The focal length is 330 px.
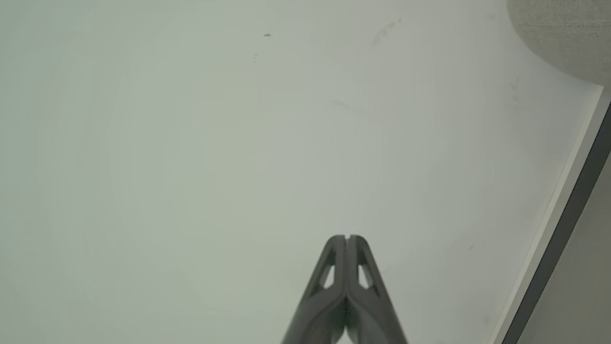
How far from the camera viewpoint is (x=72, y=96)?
0.56m

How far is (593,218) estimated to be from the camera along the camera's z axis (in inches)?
20.97

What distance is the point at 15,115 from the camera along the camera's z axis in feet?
1.88

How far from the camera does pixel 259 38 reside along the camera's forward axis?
51.5 cm

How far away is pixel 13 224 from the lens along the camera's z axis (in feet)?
2.10

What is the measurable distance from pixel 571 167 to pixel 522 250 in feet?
0.59

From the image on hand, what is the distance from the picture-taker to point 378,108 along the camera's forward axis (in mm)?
529

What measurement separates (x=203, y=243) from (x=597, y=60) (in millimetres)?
627

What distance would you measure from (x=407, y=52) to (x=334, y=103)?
131 mm

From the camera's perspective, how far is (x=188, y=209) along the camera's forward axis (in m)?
0.62

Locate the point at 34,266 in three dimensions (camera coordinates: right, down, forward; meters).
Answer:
(-0.529, 0.184, 0.669)

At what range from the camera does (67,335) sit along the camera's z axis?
2.413 feet

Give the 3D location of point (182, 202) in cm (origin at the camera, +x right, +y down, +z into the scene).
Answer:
(-21.8, 5.7, 61.2)

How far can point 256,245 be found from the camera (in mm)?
631

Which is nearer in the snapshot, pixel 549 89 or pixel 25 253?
pixel 549 89

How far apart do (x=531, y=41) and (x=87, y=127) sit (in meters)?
0.63

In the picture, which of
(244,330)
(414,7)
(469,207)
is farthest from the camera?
(244,330)

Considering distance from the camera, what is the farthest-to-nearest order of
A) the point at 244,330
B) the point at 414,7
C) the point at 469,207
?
the point at 244,330 → the point at 469,207 → the point at 414,7

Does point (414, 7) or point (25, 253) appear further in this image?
point (25, 253)

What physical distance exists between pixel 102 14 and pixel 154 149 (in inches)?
7.69

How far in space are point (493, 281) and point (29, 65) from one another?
2.903ft

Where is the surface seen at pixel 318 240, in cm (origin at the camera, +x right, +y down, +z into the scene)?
(2.3, 12.9, 61.2)

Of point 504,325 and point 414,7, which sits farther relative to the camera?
point 504,325
